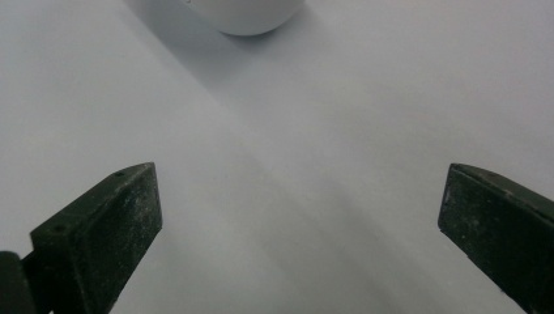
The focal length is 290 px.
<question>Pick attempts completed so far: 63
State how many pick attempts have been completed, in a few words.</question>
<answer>63 pick attempts</answer>
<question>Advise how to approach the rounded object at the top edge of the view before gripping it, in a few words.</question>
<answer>Move forward and centre it between the fingers.</answer>
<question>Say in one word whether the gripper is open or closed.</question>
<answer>Open</answer>
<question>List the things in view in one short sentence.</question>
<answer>A white rounded object sits on a pale surface, with two dark gripper fingers at the sides.</answer>
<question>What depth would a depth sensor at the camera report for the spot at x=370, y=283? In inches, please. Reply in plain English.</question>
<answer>Measured from the camera, the spot at x=370, y=283 is 4.8 inches away.</answer>
